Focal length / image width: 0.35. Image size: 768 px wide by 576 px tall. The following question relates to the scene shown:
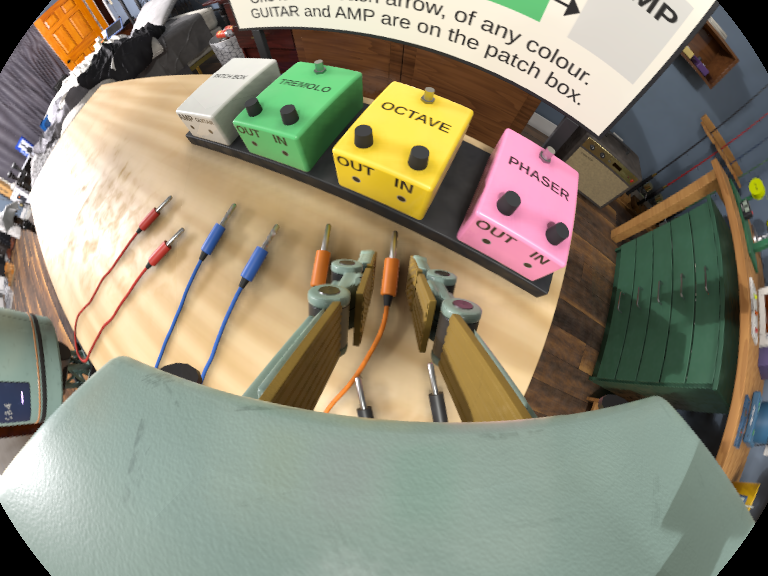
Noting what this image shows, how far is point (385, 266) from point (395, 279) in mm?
15

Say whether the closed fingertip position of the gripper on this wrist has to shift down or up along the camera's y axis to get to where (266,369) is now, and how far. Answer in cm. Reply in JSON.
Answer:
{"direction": "down", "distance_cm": 3.3}

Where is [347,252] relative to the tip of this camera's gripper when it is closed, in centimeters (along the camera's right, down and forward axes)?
(-4.2, -2.9, 5.6)

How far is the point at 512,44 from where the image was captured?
0.140 meters

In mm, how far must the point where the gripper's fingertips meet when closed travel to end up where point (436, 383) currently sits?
103

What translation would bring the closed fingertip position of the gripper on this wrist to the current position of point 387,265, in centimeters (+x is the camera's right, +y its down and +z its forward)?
(-0.3, -1.5, 4.1)

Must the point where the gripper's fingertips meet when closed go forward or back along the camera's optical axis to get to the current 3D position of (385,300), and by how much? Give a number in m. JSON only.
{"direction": "forward", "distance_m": 0.038}

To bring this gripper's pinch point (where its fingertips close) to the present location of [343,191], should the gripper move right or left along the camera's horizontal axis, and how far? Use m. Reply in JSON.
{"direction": "left", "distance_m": 0.046}

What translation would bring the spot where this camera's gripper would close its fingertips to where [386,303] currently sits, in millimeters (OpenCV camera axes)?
(-4, 19, 37)

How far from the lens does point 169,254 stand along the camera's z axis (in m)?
0.249

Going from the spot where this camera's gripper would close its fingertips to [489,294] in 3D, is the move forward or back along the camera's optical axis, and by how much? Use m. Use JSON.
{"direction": "forward", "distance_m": 0.052}

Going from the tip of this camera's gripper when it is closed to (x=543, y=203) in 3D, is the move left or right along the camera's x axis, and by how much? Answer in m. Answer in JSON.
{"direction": "right", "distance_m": 0.129}

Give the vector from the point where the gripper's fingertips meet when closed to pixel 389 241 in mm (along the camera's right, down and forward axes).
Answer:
(-1, -41, 60)

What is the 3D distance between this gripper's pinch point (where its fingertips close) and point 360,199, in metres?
0.099

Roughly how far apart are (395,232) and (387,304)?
0.229 ft

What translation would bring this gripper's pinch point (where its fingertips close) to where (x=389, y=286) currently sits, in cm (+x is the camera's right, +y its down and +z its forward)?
(-0.1, 0.4, 3.6)

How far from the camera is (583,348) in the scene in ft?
3.408

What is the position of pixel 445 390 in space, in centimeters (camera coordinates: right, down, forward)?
(5.8, 9.6, 23.2)

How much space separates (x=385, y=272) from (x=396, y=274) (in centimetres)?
1.0

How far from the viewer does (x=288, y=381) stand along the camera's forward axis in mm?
69
